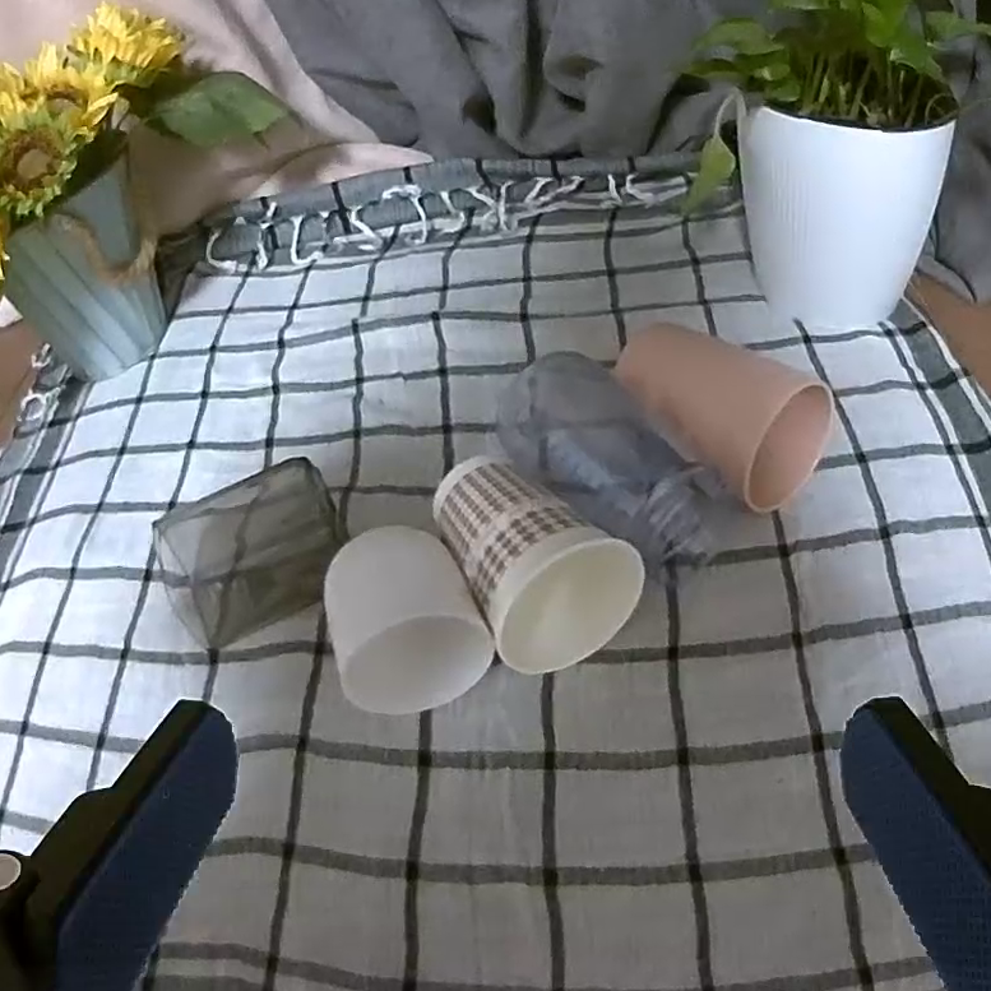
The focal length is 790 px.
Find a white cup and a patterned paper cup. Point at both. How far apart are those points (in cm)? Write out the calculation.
White cup: at (408, 631), depth ≈ 30.8 cm
Patterned paper cup: at (557, 586), depth ≈ 32.2 cm
Gap in the image plane ≈ 6.2 cm
Depth gap = 32.2 − 30.8 = 1.4 cm
Distance = √(gap in the image plane² + depth gap²) = √(6.2² + 1.4²) = 6.4 cm
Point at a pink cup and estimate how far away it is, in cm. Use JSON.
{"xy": [741, 412], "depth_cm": 36.1}
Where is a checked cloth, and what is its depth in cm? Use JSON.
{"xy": [600, 884], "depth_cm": 28.4}
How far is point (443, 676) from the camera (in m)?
0.336
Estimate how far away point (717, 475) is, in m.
0.354
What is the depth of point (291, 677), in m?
0.365
